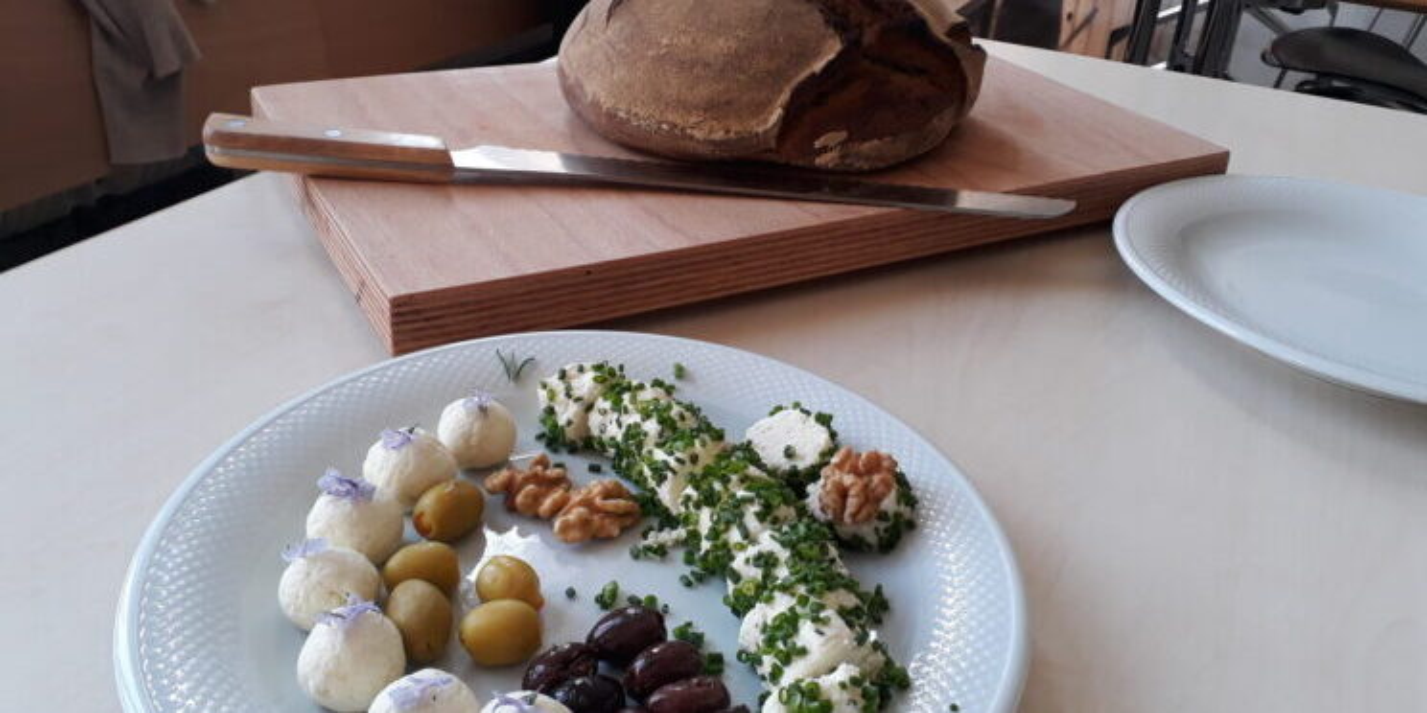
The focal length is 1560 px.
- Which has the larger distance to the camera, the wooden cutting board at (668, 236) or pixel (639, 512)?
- the wooden cutting board at (668, 236)
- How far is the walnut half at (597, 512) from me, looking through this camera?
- 48.7 cm
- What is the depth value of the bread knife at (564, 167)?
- 64.9 cm
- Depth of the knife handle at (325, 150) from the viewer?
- 62.9 cm
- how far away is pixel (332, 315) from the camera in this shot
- 60.2 cm
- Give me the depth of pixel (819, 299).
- 63.2 cm
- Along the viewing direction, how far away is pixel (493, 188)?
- 64.2 cm
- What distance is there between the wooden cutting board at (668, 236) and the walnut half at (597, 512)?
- 15.5 cm
